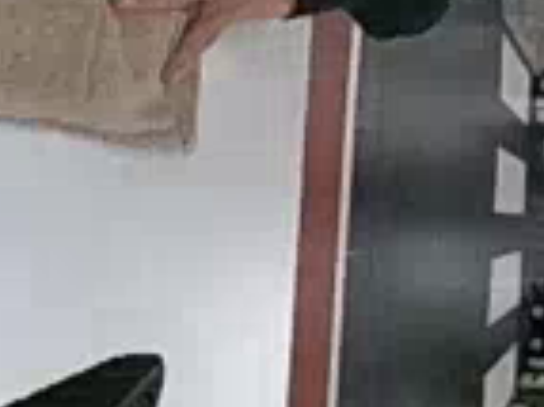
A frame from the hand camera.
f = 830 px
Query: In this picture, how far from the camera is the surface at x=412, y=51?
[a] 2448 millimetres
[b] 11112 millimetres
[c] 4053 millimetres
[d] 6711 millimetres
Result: c
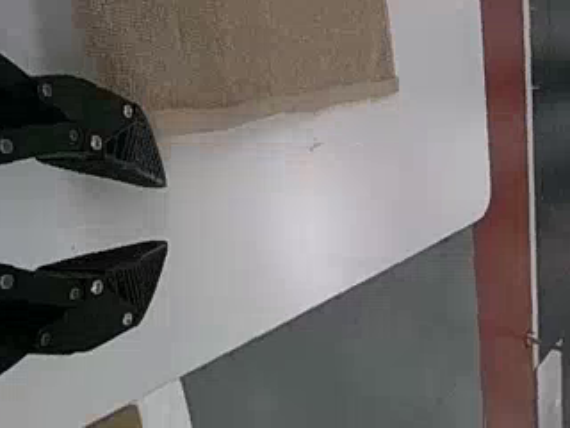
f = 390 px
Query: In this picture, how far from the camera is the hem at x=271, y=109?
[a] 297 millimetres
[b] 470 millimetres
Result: a
